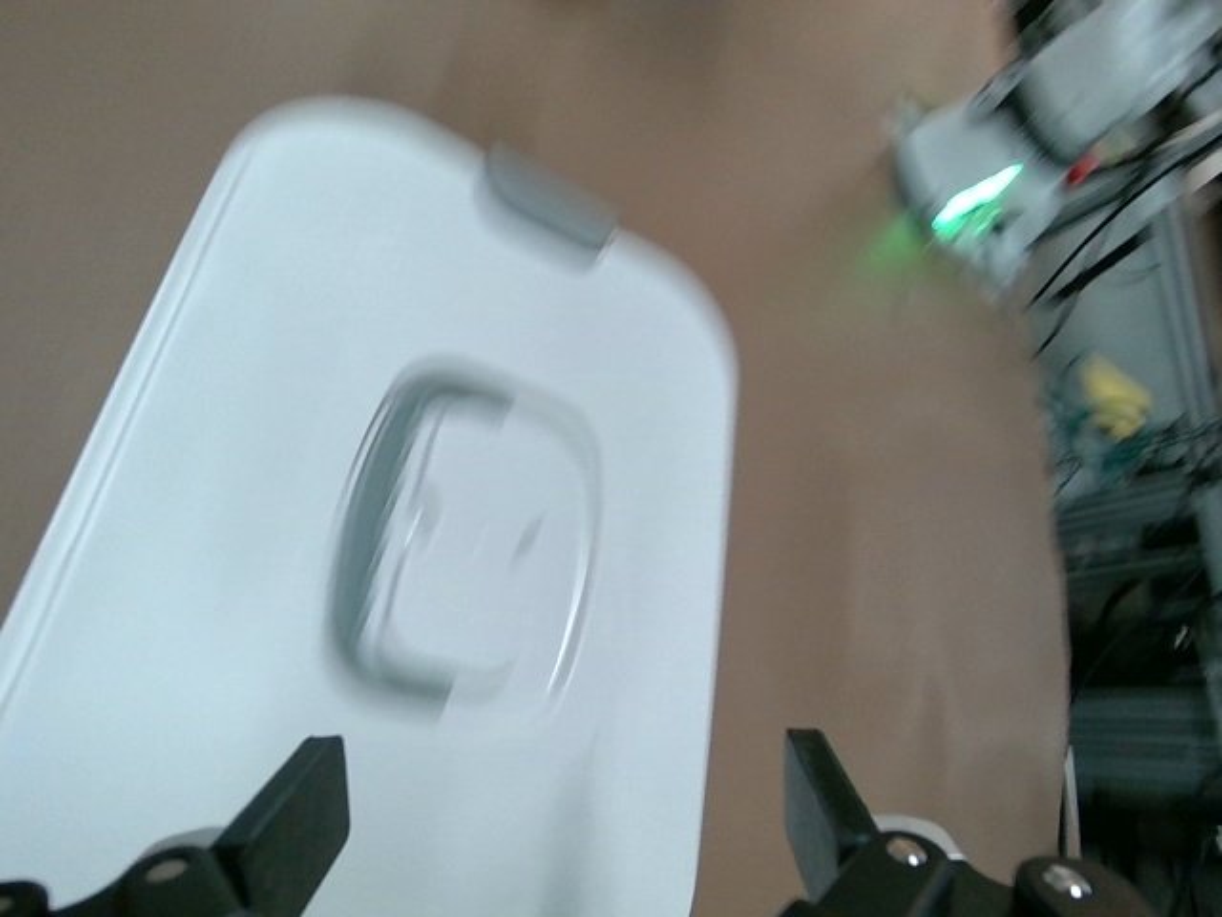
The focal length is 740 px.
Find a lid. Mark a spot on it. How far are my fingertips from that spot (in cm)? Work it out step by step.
Where the fingertips would meet: pixel (570, 746), depth ≈ 16.4 cm
Lid: pixel (230, 383), depth ≈ 23.9 cm
Ahead = object depth - fingertip depth = 23.9 - 16.4 = 7.5 cm
Right of the fingertips ≈ -11.5 cm
Down from the fingertips ≈ -8.9 cm
Straight-line distance = √(ahead² + right² + down²) = √(7.5² + (-11.5)² + (-8.9)²) = 16.4 cm
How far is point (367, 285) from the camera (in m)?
0.274
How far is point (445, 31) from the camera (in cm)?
52.6
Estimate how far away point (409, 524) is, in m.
0.258
